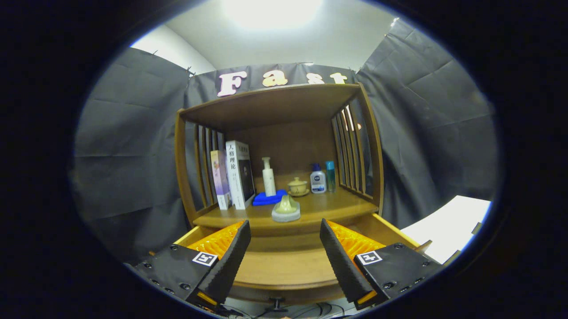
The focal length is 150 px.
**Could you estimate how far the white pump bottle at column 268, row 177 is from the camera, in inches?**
Maybe 22.1 inches.

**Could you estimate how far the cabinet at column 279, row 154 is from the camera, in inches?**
Maybe 26.1 inches.

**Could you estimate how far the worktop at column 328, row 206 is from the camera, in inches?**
Maybe 15.8 inches.

